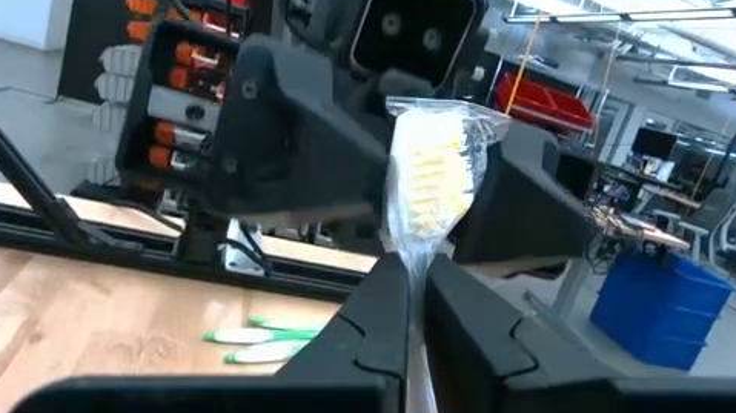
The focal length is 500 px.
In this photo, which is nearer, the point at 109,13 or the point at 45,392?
the point at 45,392

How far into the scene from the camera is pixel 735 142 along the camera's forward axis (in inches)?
205.72

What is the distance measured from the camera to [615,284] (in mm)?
3125

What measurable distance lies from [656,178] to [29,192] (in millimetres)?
5163

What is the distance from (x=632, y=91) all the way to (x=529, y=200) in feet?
20.272

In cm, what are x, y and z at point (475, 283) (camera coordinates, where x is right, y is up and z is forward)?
(1.9, -1.3, 8.7)

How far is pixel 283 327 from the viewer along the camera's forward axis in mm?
570

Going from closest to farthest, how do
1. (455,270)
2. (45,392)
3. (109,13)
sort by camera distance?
(45,392) → (455,270) → (109,13)

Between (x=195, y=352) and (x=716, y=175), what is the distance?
6.110m

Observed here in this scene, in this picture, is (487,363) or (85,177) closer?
(487,363)

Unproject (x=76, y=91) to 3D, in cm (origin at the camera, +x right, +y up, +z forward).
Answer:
(-240.8, 94.9, 396.7)

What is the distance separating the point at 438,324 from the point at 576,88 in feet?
19.265

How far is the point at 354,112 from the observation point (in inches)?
7.64

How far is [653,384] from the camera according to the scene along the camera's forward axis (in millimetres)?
35

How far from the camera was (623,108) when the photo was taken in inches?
215.52

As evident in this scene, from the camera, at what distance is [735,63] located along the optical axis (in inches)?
205.39

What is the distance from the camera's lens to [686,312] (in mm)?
2824

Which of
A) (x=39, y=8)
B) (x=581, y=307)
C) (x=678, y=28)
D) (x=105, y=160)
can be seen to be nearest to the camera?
(x=105, y=160)

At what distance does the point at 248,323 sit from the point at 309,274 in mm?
144

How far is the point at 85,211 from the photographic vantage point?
673mm

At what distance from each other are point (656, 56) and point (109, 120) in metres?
5.601

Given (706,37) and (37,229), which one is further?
(706,37)

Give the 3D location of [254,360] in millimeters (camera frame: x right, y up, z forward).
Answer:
(-115, -154, 499)
